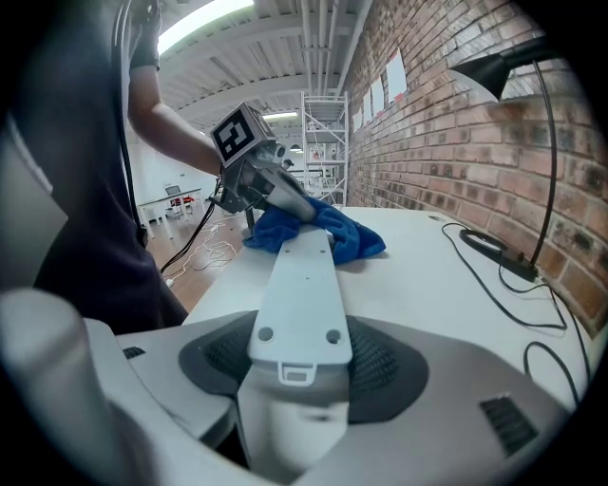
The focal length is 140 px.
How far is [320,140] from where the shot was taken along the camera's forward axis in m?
2.05

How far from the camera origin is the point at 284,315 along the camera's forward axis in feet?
0.33

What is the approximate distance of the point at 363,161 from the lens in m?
1.26

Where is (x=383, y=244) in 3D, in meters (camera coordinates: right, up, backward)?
(0.117, -0.006, -0.191)

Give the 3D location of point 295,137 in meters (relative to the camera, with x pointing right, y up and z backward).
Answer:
(-0.207, 3.058, -3.689)

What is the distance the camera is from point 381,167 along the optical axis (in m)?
0.90

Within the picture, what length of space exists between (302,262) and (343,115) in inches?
99.77

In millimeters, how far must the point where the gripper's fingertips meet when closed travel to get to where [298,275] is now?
28

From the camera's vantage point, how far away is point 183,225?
262.9cm

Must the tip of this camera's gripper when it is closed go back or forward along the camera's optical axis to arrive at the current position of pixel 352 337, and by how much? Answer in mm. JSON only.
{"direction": "back", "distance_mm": 22}

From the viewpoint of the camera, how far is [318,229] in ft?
0.67

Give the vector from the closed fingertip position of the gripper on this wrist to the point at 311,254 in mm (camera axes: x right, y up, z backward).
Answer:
(15, 39, -34)

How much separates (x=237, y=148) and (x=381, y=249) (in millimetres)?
235

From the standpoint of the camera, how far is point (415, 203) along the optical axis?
1.878 feet

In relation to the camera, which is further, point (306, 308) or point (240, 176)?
point (240, 176)

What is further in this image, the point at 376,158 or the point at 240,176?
the point at 376,158

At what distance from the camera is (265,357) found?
0.08 meters

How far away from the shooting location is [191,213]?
3.39 metres

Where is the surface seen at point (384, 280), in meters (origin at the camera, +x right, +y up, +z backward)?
(0.096, -0.047, -0.152)

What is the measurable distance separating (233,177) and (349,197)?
1991mm

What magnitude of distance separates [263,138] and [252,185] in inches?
2.63

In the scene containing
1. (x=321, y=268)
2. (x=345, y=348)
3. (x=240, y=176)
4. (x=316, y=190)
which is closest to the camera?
(x=345, y=348)

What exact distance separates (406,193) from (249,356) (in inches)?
34.54

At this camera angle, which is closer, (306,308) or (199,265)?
(306,308)

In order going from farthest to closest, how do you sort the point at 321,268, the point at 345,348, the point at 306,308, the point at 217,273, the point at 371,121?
1. the point at 217,273
2. the point at 371,121
3. the point at 321,268
4. the point at 306,308
5. the point at 345,348

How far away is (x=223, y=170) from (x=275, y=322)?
19.1cm

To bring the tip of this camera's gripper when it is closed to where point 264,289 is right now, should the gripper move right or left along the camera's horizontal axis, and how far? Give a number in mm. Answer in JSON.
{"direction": "left", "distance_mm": 33}
